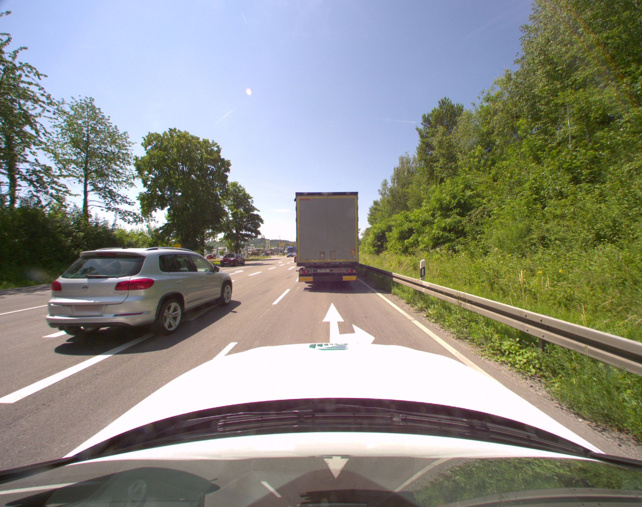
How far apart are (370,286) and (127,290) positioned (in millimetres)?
8618

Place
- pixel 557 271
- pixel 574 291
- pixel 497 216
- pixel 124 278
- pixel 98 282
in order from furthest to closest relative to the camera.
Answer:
pixel 497 216
pixel 557 271
pixel 574 291
pixel 124 278
pixel 98 282

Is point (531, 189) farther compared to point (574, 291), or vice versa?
point (531, 189)

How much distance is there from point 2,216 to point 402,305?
1024 inches

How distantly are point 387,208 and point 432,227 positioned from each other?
21.9 m

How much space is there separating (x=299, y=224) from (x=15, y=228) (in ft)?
71.8

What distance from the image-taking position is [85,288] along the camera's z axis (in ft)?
10.9

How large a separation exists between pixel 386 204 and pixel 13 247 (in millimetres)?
36280

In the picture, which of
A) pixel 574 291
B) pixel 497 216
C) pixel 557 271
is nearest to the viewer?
pixel 574 291

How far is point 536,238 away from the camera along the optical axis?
8497mm

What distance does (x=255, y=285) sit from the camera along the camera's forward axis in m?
11.8

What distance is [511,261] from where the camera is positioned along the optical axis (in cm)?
886

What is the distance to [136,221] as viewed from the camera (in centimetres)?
2475

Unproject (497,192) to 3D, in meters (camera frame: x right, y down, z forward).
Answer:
(9.77, -3.33, 13.62)

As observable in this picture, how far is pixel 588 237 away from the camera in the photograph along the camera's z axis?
22.5 feet

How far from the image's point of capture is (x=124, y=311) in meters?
3.56

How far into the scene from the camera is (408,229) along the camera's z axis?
21.3m

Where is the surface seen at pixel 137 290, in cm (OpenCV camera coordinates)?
(-305, 61, 389)

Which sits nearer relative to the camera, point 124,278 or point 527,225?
point 124,278

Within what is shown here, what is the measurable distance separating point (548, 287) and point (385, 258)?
53.9 feet

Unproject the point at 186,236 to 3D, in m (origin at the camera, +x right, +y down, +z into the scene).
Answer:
(-19.05, -2.13, 32.95)

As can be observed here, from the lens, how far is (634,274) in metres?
4.94

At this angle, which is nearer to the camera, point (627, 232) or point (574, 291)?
point (574, 291)
